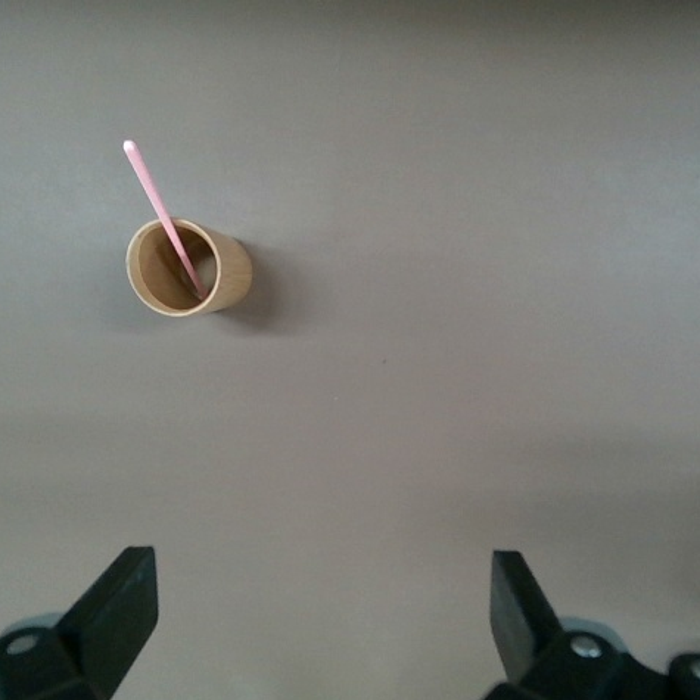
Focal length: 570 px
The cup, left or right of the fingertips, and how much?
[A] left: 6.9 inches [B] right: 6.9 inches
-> [A]
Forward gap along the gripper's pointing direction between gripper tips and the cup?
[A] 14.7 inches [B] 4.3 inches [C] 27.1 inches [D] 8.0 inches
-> [A]
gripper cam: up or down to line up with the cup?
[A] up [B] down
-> [A]
